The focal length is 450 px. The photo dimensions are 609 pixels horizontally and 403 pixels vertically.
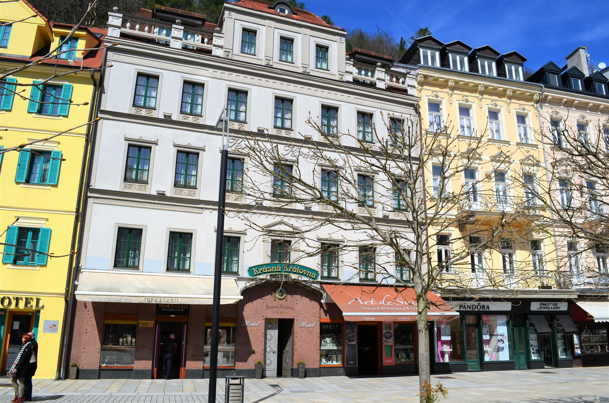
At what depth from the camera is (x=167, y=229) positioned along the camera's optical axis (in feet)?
61.6

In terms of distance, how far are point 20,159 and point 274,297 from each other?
37.8ft

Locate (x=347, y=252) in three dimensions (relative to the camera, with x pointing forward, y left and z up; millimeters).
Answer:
(16766, -1581, -1906)

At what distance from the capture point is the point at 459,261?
24156 millimetres

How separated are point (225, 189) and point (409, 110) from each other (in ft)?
45.8

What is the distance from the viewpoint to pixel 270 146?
20656 millimetres

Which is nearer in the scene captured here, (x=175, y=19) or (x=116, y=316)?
(x=116, y=316)

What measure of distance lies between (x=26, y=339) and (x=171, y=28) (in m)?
15.0

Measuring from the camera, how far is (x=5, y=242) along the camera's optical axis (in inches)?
671

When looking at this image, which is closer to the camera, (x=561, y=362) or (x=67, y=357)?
(x=67, y=357)

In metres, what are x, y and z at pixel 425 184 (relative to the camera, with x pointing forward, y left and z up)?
(22.64, -6.03, 0.84)

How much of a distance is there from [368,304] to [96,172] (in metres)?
12.6

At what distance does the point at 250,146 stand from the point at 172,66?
1079cm

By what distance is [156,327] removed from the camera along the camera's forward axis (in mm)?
17844

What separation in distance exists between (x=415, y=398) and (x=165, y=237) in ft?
37.0

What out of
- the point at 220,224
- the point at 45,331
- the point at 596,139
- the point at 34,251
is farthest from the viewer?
the point at 596,139

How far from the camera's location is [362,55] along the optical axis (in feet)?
83.4

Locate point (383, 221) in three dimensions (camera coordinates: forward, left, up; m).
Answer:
(22.25, -3.89, -0.97)

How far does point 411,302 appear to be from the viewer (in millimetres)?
20453

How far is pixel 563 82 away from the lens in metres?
28.5

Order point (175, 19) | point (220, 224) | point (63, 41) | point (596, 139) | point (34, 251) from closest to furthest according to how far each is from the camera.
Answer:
point (63, 41)
point (34, 251)
point (220, 224)
point (175, 19)
point (596, 139)

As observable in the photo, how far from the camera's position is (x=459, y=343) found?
2248cm
